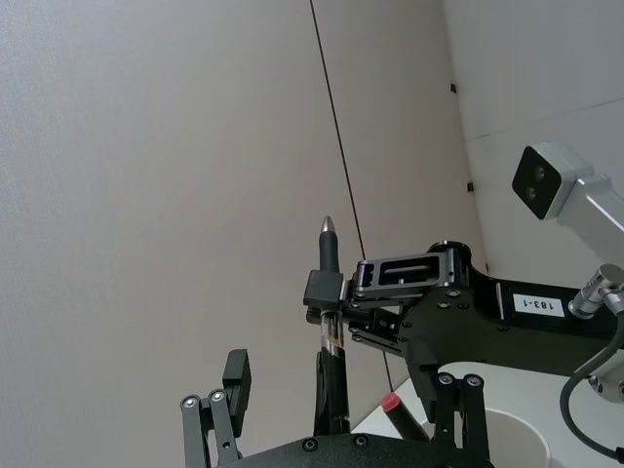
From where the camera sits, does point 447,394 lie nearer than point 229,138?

Yes.

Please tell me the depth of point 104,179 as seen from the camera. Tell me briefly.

Around 31.2 centimeters.

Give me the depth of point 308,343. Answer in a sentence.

The camera is 44.9 centimeters from point 308,343.

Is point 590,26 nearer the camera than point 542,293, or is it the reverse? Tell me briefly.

Point 542,293.

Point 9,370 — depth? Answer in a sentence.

The depth is 25.9 centimeters.

